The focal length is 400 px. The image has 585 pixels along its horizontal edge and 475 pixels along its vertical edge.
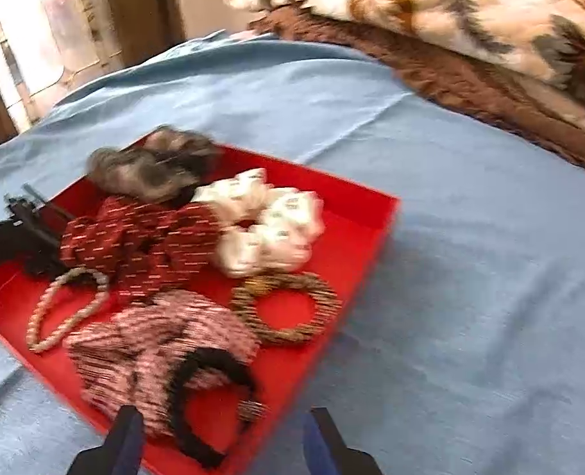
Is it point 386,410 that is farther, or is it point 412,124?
point 412,124

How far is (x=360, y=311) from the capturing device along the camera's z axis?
0.804 feet

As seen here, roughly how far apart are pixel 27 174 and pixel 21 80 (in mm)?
595

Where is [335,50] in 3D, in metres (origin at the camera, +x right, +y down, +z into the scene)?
(0.078, -0.301, 0.580)

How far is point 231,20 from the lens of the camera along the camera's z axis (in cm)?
108.4

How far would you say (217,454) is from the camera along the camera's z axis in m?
0.145

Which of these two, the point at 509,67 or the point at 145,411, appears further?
the point at 509,67

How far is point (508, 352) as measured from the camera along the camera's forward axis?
0.720 ft

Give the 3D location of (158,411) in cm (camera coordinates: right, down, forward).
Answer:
(-6.1, 8.0, 16.0)

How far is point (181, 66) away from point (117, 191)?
42.8 cm

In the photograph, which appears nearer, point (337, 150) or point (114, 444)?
point (114, 444)

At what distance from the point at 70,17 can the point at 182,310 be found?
3.310 ft

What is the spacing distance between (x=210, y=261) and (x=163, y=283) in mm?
57

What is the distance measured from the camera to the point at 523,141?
1.518 feet

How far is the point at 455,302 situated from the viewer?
9.90 inches

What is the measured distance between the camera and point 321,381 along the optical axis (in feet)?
0.675

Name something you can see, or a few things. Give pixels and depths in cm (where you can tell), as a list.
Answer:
- black curved band (210, 416)
- pink-and-white striped scrunchie (152, 361): 17.2 cm
- blue cloth (454, 268): 27.5 cm

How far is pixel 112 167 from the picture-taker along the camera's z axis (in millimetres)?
267
